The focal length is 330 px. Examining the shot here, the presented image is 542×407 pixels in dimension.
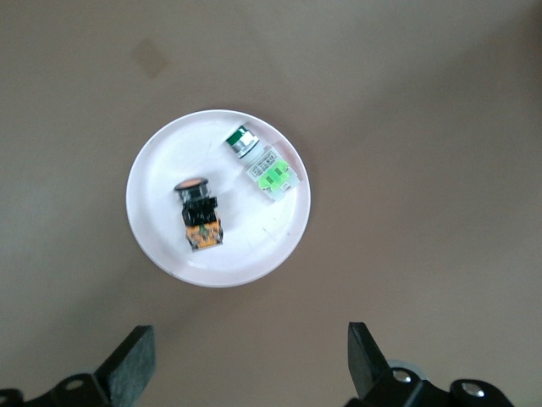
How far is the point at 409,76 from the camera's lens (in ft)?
1.15

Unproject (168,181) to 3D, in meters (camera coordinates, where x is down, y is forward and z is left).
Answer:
(-0.026, 0.334, 0.108)

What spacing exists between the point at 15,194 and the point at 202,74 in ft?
0.70

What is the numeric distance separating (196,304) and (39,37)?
299 mm

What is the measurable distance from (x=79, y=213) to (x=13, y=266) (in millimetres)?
87

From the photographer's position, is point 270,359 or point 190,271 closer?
point 190,271

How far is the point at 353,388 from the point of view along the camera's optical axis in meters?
0.45

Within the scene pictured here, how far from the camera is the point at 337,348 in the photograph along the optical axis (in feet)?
1.39

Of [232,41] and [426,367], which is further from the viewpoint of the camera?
[426,367]

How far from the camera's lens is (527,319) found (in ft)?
1.54

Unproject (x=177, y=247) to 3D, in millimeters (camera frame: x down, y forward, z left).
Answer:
(43, 353, 103)

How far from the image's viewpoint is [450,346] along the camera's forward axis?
45.6cm

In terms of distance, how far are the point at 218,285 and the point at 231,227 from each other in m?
0.06

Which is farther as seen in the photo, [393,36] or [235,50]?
[393,36]

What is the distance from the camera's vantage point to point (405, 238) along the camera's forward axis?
0.40 m

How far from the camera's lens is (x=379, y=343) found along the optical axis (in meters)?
0.43

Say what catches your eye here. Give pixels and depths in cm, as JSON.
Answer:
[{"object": "green switch", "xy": [261, 163], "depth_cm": 31.7}, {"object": "orange switch", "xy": [197, 214], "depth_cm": 32.2}, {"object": "plate", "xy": [246, 246], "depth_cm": 36.7}]

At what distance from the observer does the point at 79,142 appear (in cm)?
31.1
